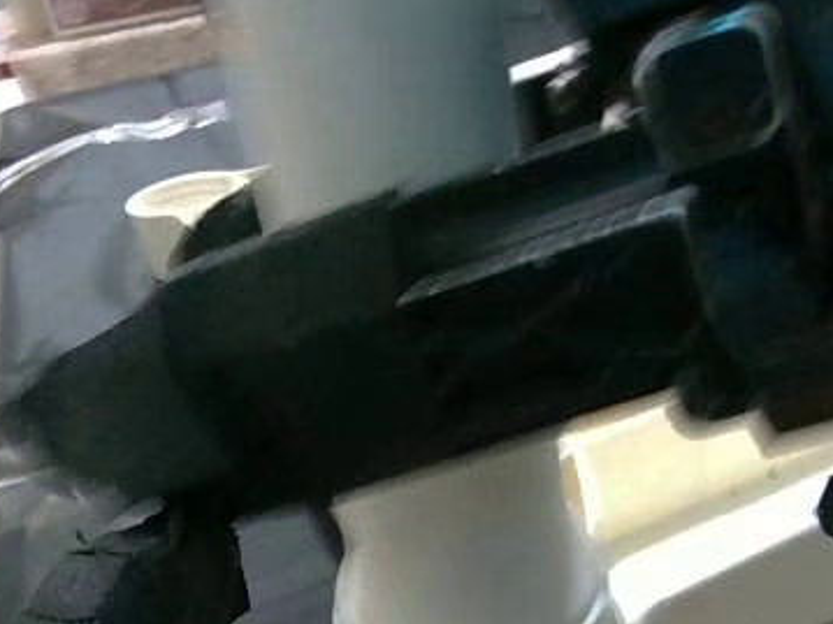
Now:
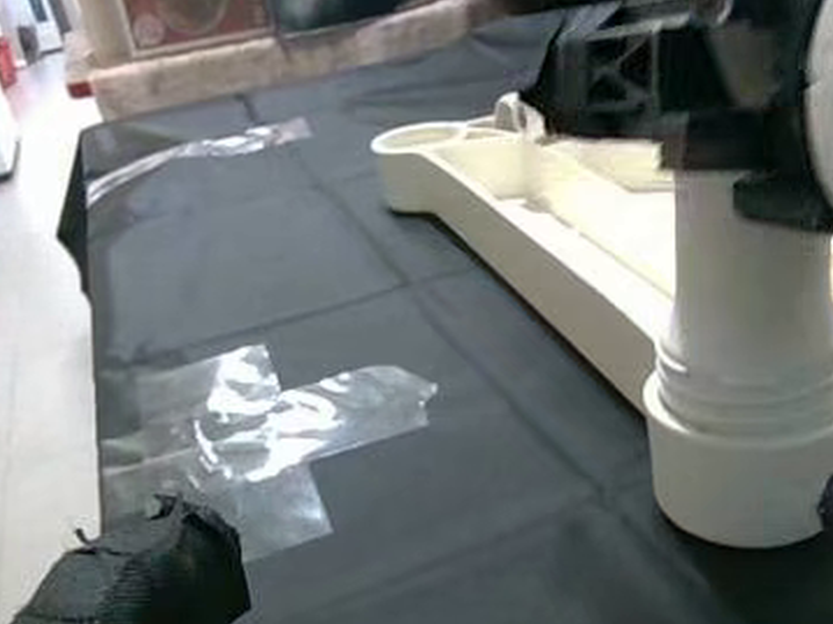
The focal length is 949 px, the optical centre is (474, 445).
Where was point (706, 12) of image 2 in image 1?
moved
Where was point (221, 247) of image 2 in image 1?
[131, 238]
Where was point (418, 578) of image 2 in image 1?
[305, 592]
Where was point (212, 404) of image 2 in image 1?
hidden
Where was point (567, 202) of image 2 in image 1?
hidden
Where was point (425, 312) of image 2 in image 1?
hidden
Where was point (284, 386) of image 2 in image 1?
hidden
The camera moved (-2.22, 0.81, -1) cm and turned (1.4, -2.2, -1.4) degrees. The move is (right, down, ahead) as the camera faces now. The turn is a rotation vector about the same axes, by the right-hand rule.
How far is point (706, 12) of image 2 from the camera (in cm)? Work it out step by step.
Match in image 1: it moved, so can't triangulate
Estimated depth ≈ 17.0 cm
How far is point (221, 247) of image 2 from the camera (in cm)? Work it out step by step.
Match in image 1: (131, 238)
Lens distortion: small
With the camera's turn undone = (131, 238) rotated by (-1.4, 2.2, 1.4) degrees = (178, 257)
Disparity in x = 178 - 221 = -43 px
Pixels from centre = 178 - 474 = -296 px
Depth = (focal length · move right - pixels from centre · move ahead) / disparity = (949 · (-2.22) - (-296) · (-1)) / (-43) = (-2106.78 - 296) / (-43) = -2402.78 / (-43) = 55.9 cm
